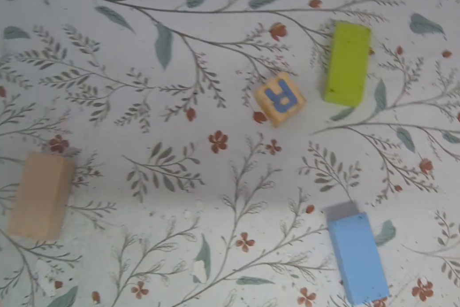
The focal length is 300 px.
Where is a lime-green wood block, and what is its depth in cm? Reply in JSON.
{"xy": [350, 48], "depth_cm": 24.4}
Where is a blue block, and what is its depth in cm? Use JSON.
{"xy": [353, 239], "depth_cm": 22.5}
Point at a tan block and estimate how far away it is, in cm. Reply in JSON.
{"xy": [37, 212], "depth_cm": 21.9}
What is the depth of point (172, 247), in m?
0.234
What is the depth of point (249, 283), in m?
0.233
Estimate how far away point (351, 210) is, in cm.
24.3
